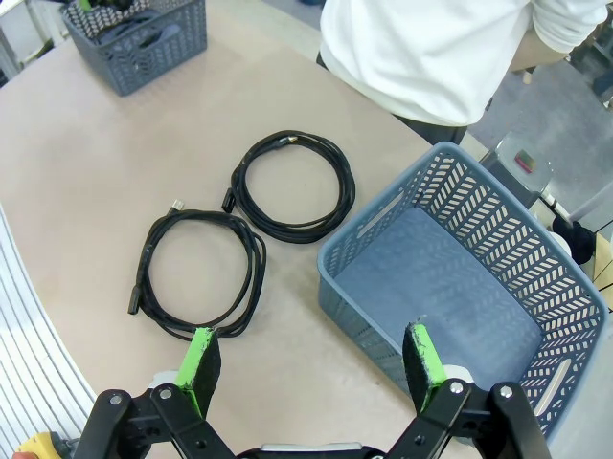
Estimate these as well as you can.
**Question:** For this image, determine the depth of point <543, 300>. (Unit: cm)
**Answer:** Depth: 37.5 cm.

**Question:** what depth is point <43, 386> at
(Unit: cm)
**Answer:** It's 43.3 cm away.

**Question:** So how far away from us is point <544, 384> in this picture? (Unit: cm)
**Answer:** Looks like 31.2 cm.

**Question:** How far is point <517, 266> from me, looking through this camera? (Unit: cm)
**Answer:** It's roughly 38.6 cm from the lens.

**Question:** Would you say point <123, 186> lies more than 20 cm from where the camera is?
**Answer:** yes

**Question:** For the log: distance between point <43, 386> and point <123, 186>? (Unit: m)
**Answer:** Around 0.382 m.

